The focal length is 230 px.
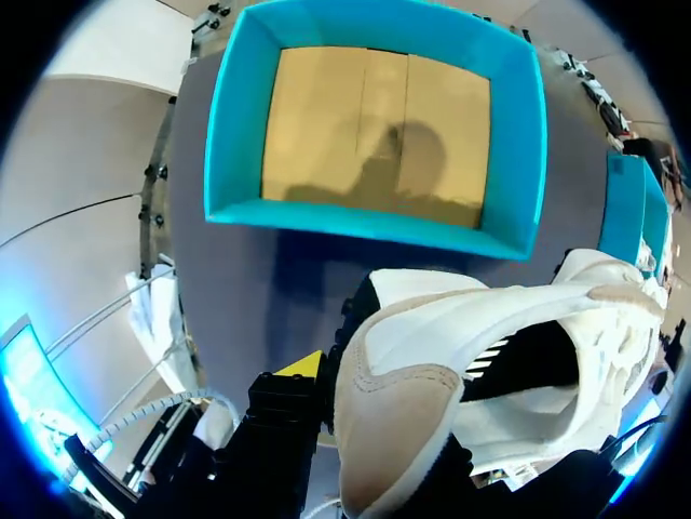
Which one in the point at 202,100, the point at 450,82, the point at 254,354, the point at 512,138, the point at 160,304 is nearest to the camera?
the point at 512,138

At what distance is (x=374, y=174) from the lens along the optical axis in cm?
31.4

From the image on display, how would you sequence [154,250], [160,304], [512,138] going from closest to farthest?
[512,138] → [160,304] → [154,250]

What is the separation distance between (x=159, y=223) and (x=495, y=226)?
1795mm

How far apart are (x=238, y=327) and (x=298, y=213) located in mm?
325

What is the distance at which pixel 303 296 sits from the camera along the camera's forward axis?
402mm

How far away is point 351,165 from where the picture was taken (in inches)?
12.34

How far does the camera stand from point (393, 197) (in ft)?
1.059

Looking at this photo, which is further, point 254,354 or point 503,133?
point 254,354

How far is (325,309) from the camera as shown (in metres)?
0.405

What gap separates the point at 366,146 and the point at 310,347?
0.382 meters

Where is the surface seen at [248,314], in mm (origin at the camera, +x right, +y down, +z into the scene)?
(-193, 100, 430)

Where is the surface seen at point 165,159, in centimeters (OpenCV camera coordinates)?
(-120.3, -71.2, 107.0)

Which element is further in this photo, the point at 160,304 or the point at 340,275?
the point at 160,304

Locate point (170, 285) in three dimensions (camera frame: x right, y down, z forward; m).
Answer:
(-1.186, 0.144, 1.227)

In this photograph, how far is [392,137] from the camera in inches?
11.49

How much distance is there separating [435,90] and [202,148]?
41.2 cm

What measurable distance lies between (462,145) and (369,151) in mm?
147

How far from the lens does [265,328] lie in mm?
438

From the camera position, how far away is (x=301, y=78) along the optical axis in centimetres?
26.7

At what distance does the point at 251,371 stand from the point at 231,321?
0.153 meters

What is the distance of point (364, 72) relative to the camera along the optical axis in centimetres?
25.7

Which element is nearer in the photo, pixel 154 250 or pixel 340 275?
pixel 340 275
